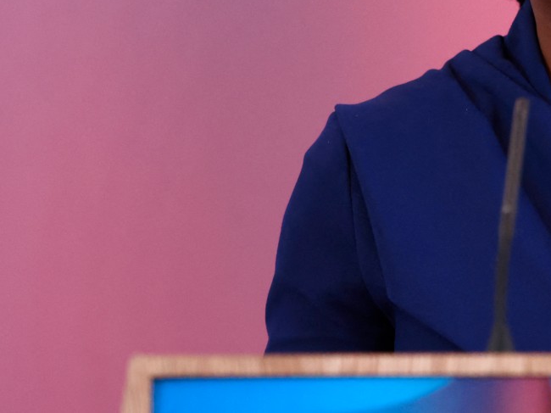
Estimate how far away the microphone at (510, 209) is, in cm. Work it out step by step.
Edge pixels: (518, 99), (500, 353)
Real span across the view: about 13.1 cm
Span in pixels = sqrt((518 - 500)^2 + (353 - 99)^2) = 255 px
Focal length: about 10310 px
Depth = focal length * real span / span in pixels = 10310 * 13.1 / 255 = 529.7 cm
